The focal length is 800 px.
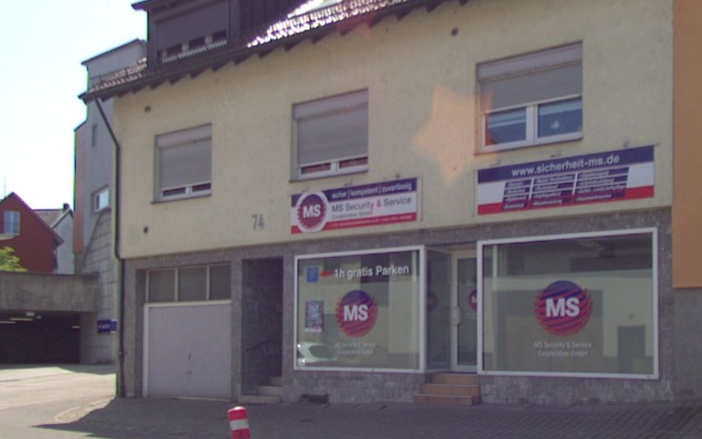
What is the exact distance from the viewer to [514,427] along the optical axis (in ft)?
37.4

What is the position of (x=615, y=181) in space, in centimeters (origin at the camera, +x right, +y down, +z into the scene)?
(397, -55, 1207)

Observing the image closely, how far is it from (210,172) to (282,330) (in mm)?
3782

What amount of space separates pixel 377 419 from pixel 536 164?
4.88 m

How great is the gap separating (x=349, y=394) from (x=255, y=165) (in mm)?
4973

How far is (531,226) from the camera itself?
12.9 m

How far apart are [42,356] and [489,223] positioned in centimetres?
4272

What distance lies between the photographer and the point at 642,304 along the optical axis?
1174cm

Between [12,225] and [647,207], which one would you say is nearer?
[647,207]

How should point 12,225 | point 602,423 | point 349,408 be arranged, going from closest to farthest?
point 602,423
point 349,408
point 12,225

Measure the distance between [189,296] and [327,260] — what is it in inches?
167

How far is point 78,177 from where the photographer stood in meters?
43.4

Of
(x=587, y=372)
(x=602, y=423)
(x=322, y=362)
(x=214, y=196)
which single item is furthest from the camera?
(x=214, y=196)

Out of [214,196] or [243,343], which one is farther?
[214,196]

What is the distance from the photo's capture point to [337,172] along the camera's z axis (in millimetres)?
15581

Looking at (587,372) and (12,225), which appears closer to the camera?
(587,372)

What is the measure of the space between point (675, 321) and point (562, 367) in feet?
6.23

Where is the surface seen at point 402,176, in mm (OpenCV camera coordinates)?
(933, -735, 14419)

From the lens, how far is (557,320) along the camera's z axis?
12437 mm

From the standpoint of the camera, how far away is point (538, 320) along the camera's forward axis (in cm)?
1265

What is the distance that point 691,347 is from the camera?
1109 centimetres

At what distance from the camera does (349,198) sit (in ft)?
49.4

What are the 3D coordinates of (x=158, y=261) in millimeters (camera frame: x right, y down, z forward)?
(-4245, 922, 17996)
